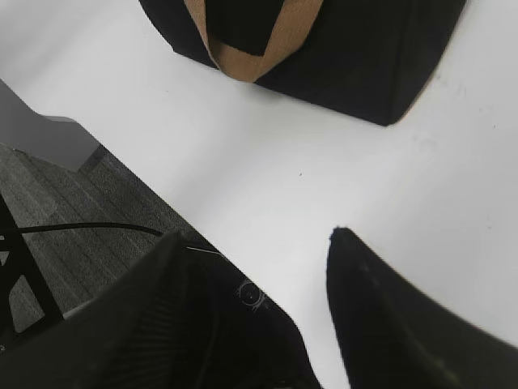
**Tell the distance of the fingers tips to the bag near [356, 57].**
Something like 20 cm.

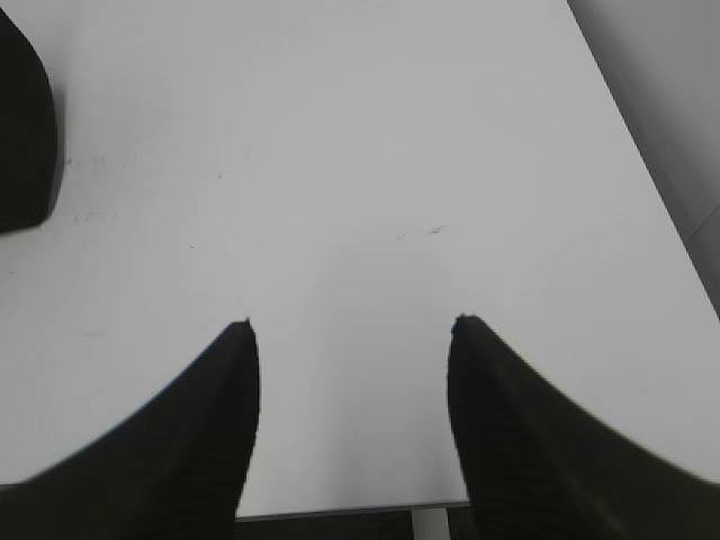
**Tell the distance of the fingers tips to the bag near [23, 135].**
Something like 35 cm.

